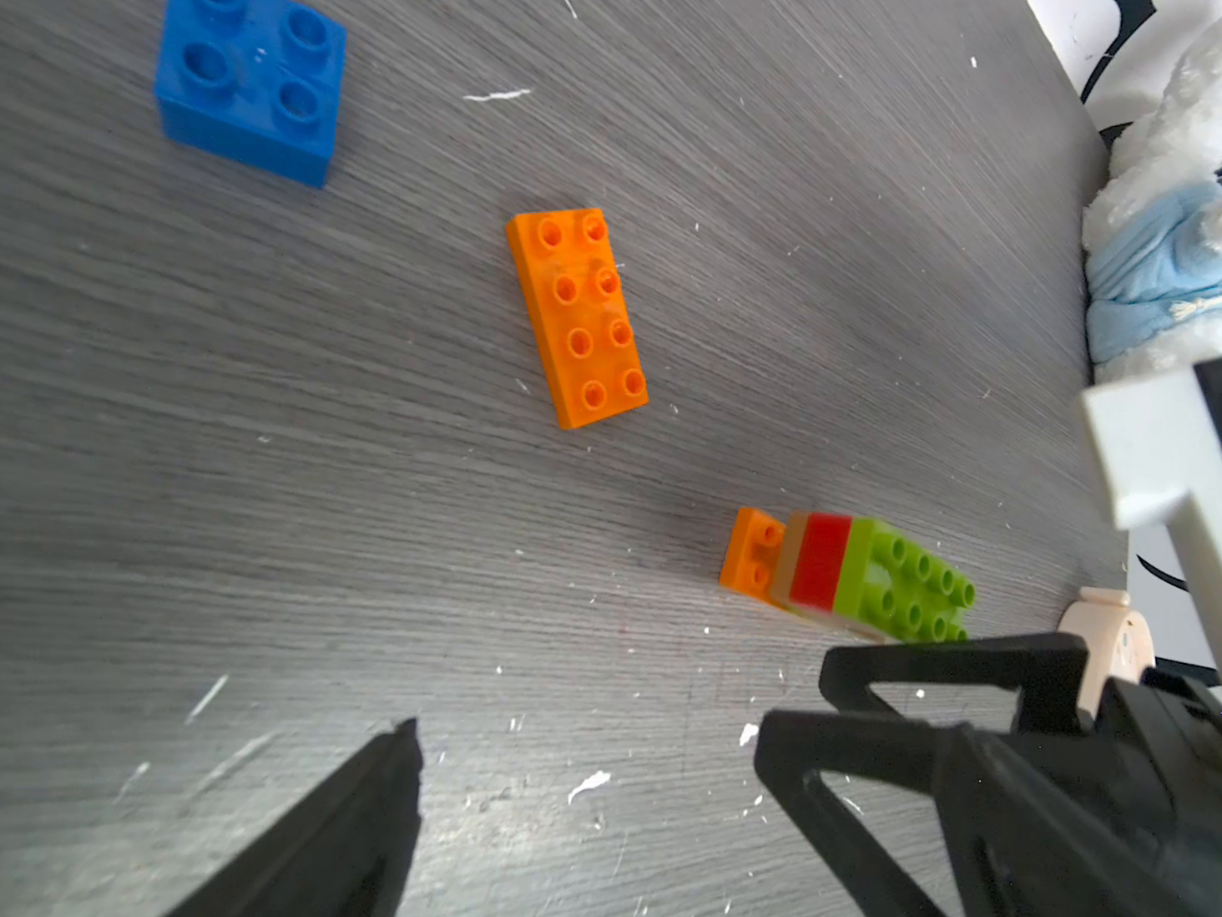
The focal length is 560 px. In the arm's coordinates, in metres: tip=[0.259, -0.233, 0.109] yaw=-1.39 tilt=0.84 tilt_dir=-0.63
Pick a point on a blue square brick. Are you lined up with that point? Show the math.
Blue square brick: at (246, 73)
Going straight down, the gripper lands at: (472, 650)
Error right in the image ~ -0.061 m
Error up in the image ~ 0.129 m
Image right, in the arm's axes = (cos(yaw), sin(yaw)) = (cos(-1.39), sin(-1.39)) = (0.180, -0.984)
Image up, in the arm's axes = (-sin(yaw), cos(yaw)) = (0.984, 0.180)
Move = error right * image right + error up * image up = -0.061 * (0.180, -0.984) + 0.129 * (0.984, 0.180) = (0.116, 0.083) m
Target = tip + move = (0.259, -0.233) + (0.116, 0.083) = (0.375, -0.150) m
Distance to move = sqrt(0.116**2 + 0.083**2) = 0.143 m
Lined up (within 0.02 m)? 0.143 >= 0.02, so no
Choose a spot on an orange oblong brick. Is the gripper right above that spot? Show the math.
Orange oblong brick: at (576, 315)
Going straight down, the gripper lands at: (472, 650)
Error right in the image ~ 0.027 m
Error up in the image ~ 0.098 m
Image right, in the arm's axes = (cos(yaw), sin(yaw)) = (cos(-1.39), sin(-1.39)) = (0.180, -0.984)
Image up, in the arm's axes = (-sin(yaw), cos(yaw)) = (0.984, 0.180)
Move = error right * image right + error up * image up = 0.027 * (0.180, -0.984) + 0.098 * (0.984, 0.180) = (0.101, -0.009) m
Target = tip + move = (0.259, -0.233) + (0.101, -0.009) = (0.360, -0.242) m
Distance to move = sqrt(0.101**2 + (-0.009)**2) = 0.101 m
Lined up (within 0.02 m)? 0.101 >= 0.02, so no
